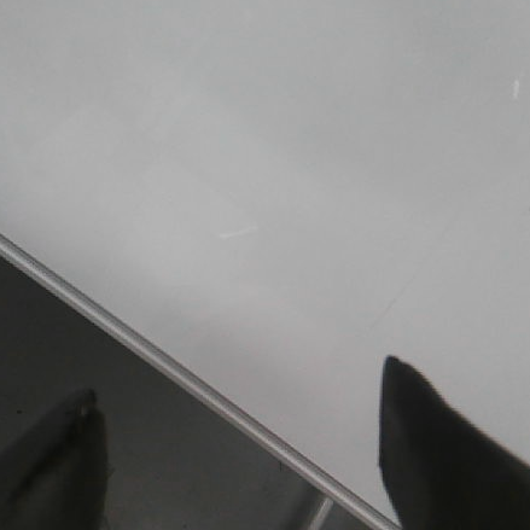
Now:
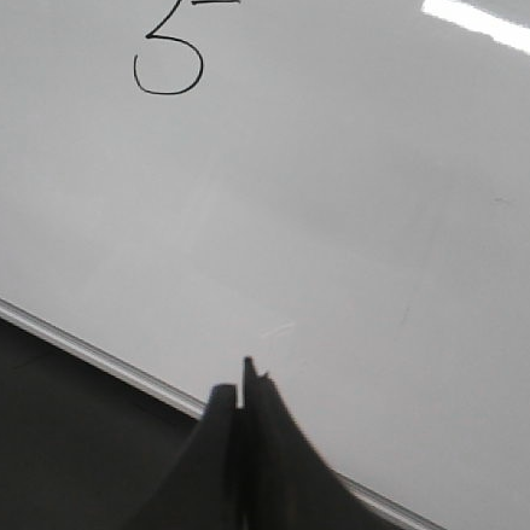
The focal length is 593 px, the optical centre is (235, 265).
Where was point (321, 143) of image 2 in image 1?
[344, 94]
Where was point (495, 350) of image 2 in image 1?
[477, 364]
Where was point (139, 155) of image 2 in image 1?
[115, 54]
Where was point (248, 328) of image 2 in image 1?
[212, 282]
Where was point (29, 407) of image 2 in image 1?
out of view
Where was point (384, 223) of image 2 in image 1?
[394, 206]
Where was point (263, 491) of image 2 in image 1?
on the gripper
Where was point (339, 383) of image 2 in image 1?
[301, 358]
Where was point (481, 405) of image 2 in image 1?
hidden
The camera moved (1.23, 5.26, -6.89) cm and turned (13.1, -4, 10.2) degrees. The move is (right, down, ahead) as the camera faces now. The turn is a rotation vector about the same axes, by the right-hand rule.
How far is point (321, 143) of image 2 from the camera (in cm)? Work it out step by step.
Same point in image 1: (344, 94)
Lens distortion: small
Without the rotation = (344, 94) rotated by (-13.1, 4, -10.2) degrees = (362, 213)
Shift in y = 213 - 143 = 70 px
Pixels from centre = 213 - 265 = -52 px
Depth = (focal length · move down - pixels from centre · move ahead) / shift = (593 · 5.26 - (-52) · (-6.89)) / 70 = (3119.18 - 358.28) / 70 = 2760.9 / 70 = 39.4 cm
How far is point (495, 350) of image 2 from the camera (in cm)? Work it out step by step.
Same point in image 1: (477, 364)
Lens distortion: small
Without the rotation = (477, 364) rotated by (-13.1, 4, -10.2) degrees = (571, 463)
Shift in y = 463 - 350 = 113 px
Pixels from centre = 463 - 265 = 198 px
Depth = (focal length · move down - pixels from centre · move ahead) / shift = (593 · 5.26 - 198 · (-6.89)) / 113 = (3119.18 - (-1364.22)) / 113 = 4483.4 / 113 = 39.7 cm
